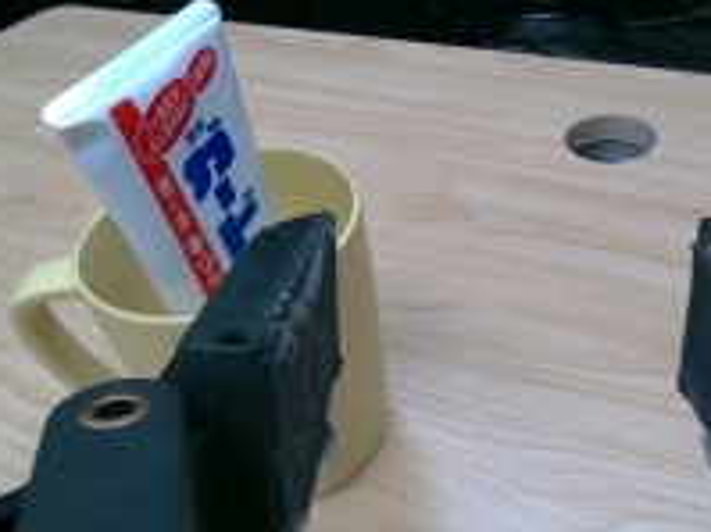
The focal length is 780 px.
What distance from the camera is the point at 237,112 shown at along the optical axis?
22.4cm

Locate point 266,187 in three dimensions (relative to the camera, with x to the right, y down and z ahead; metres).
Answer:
(-0.026, -0.024, 0.237)

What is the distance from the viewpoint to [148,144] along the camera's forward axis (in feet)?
0.653

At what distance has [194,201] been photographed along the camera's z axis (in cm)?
21.4

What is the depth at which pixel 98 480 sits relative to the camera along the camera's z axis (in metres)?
0.063

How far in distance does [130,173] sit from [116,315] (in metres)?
0.042

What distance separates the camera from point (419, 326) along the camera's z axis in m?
0.333

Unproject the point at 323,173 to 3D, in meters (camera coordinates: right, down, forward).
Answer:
(-0.010, -0.031, 0.263)

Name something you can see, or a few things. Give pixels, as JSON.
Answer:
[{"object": "pale yellow ceramic mug", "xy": [344, 290]}]

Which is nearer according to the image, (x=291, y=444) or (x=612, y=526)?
(x=291, y=444)

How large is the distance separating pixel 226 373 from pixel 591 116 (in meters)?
0.404

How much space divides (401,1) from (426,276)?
139.4cm

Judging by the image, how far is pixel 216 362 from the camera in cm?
7.4

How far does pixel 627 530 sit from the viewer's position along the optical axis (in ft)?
0.800

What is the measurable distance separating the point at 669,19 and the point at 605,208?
1.818 m

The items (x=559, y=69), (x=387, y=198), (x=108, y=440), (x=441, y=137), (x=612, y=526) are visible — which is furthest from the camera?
(x=559, y=69)

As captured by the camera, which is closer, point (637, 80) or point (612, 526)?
point (612, 526)

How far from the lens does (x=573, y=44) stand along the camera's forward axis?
1.908 metres
